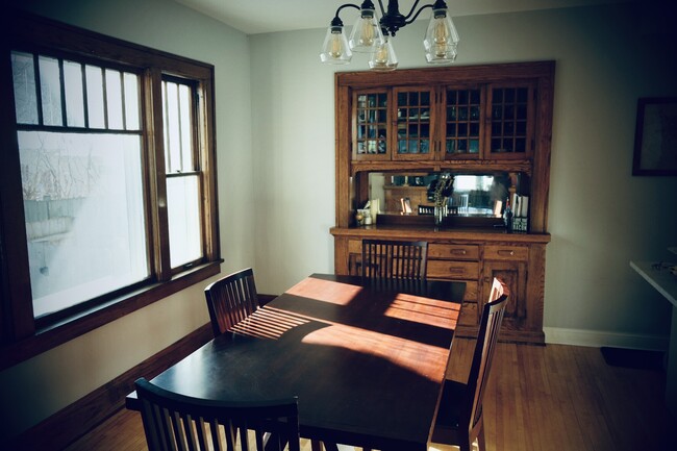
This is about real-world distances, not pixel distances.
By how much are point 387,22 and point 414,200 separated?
276 centimetres

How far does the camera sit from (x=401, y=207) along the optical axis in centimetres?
490

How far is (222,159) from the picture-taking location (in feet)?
14.5

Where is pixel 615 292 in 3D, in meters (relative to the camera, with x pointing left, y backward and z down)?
(-2.28, -4.15, 0.55)

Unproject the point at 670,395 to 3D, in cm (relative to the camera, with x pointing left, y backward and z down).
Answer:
(-203, -308, 104)

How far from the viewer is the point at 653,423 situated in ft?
9.74

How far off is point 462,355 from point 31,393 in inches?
114

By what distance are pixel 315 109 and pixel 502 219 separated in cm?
200

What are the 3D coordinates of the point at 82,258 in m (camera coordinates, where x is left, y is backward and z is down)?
(1.53, -3.02, 0.20)

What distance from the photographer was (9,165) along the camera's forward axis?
2461 mm

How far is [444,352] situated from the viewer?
206 centimetres

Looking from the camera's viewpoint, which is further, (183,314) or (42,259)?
(183,314)

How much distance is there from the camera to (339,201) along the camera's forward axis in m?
4.67

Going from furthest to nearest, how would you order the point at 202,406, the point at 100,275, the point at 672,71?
the point at 672,71 → the point at 100,275 → the point at 202,406

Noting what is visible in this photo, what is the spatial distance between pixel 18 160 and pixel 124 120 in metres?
0.87

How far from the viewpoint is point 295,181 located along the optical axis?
15.9 ft

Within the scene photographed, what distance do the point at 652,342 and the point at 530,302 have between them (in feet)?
3.26

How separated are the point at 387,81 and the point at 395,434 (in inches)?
138

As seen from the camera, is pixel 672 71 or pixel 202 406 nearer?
pixel 202 406

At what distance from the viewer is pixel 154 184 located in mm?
3502

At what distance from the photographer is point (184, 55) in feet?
12.5

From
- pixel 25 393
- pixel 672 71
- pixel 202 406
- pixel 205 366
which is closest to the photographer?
pixel 202 406

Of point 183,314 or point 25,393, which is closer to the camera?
point 25,393
